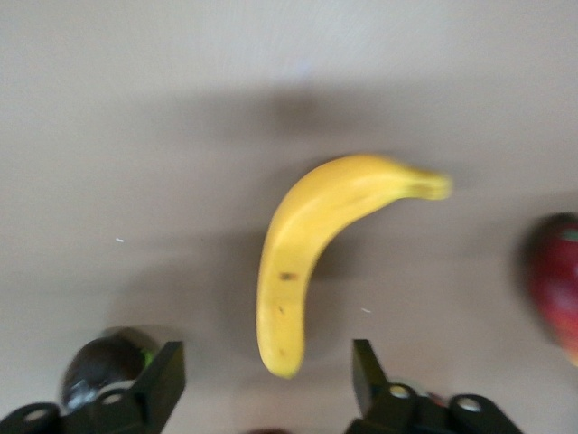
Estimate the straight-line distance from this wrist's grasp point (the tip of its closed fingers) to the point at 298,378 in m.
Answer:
0.165

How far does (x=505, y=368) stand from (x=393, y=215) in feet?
0.589

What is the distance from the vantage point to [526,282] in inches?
10.26

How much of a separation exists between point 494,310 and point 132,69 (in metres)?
0.309

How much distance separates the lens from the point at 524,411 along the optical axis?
1.039 feet

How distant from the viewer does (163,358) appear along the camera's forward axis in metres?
0.137

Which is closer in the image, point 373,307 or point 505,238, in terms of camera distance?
point 505,238

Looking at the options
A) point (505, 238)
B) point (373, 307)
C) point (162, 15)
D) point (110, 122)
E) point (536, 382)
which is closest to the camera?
point (162, 15)

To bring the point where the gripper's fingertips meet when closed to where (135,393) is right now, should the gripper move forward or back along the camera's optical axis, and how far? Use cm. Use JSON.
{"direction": "back", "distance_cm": 5.0}

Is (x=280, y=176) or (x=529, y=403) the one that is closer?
(x=280, y=176)

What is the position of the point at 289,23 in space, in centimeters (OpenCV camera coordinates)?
(-0.1, -11.2, 19.7)

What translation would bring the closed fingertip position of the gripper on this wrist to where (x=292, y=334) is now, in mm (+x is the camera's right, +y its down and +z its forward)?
(11, 17, 81)

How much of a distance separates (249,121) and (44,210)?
0.164 meters

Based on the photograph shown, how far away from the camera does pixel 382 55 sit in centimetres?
20.3

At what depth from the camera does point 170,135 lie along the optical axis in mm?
225

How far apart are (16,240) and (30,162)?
6.6cm

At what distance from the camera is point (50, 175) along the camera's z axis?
0.239 metres

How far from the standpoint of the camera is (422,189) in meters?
0.212

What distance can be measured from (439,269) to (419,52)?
15.0cm

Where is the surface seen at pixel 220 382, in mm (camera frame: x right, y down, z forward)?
(-64, 146, 314)

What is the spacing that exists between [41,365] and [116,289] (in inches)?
4.76

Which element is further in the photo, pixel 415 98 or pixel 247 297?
pixel 247 297

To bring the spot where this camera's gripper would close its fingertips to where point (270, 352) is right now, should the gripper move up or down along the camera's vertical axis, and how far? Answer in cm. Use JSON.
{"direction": "down", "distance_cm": 3.2}

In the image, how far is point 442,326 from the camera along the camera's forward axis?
28.1 cm

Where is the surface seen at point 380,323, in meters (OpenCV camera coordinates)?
(0.072, 0.082, 0.281)

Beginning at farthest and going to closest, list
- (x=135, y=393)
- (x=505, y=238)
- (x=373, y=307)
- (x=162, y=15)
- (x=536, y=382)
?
1. (x=536, y=382)
2. (x=373, y=307)
3. (x=505, y=238)
4. (x=162, y=15)
5. (x=135, y=393)

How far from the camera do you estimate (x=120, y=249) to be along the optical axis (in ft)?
0.855
